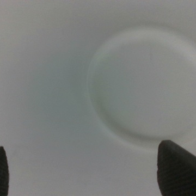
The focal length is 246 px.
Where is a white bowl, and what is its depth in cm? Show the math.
Location: (153, 90)
Edges: (153, 29), (153, 145)
Size in the image = 145 - 29 = 116 px
Real size ≈ 18.2 cm
Depth = focal length × real size / size in the image = 246 × 18.2 / 116 = 38.6 cm
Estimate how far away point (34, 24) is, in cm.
38.8
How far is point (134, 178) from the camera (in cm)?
32.8
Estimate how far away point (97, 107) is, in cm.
35.2
